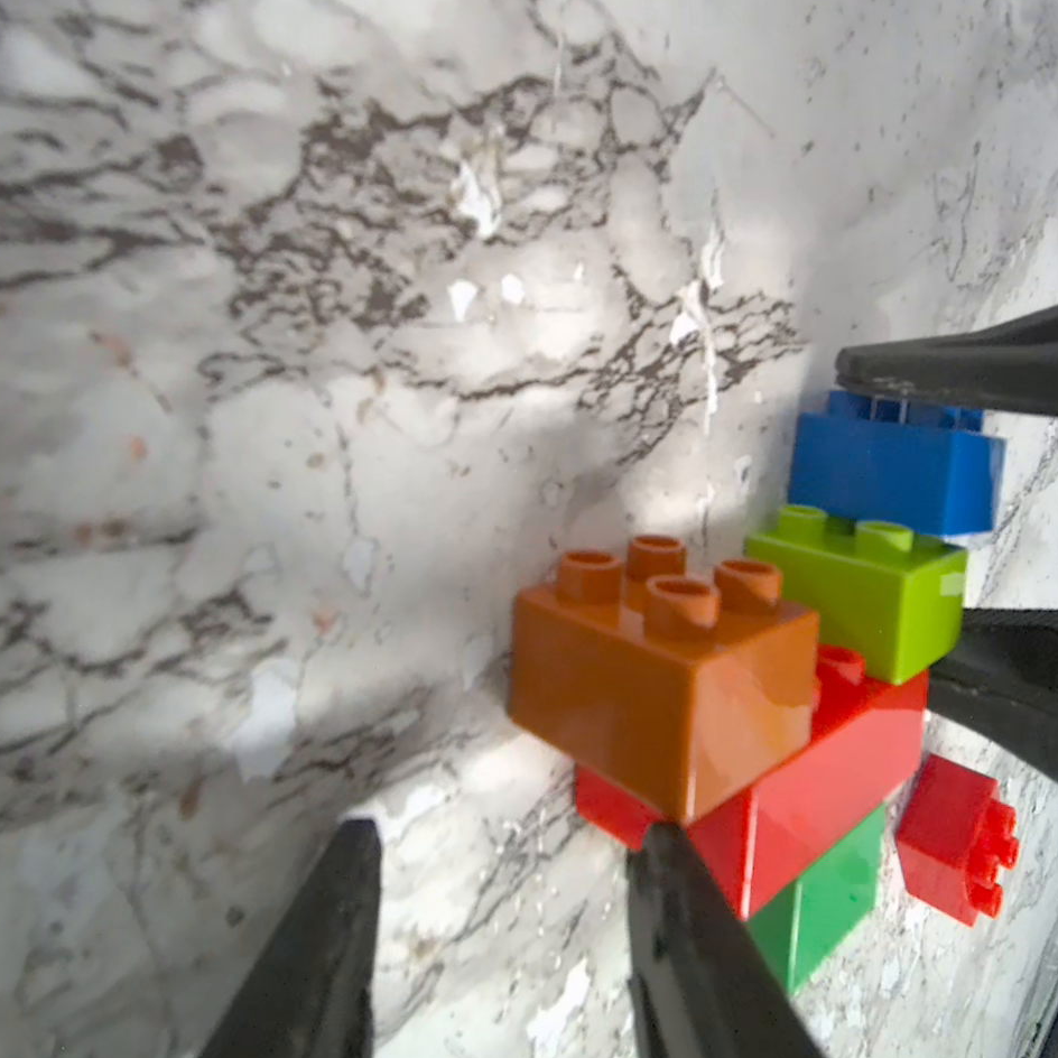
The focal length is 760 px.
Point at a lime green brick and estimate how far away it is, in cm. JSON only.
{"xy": [882, 579], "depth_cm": 12.9}
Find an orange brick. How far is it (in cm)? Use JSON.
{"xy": [665, 668], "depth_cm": 9.0}
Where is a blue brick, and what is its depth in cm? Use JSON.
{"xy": [889, 462], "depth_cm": 14.3}
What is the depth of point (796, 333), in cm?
16.1
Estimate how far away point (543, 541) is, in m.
0.117
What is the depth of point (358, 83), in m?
0.089
